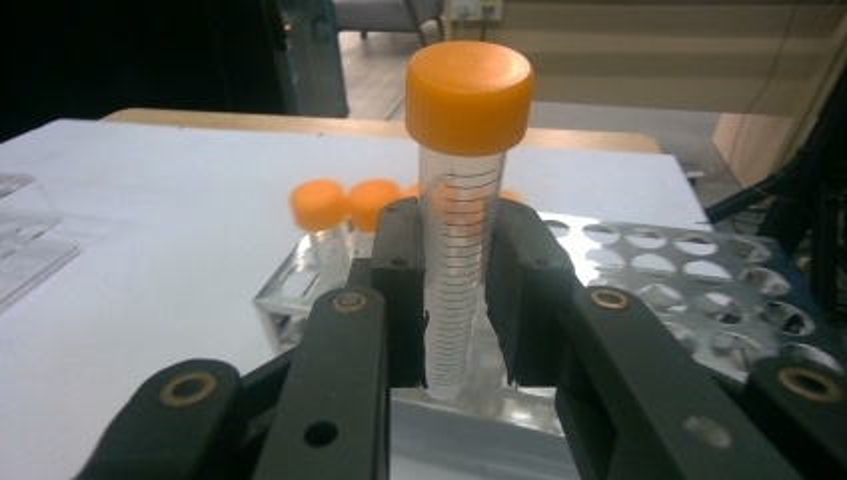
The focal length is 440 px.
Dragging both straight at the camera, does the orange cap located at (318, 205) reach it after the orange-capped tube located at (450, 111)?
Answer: yes
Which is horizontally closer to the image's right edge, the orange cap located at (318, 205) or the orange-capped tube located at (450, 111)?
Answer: the orange-capped tube
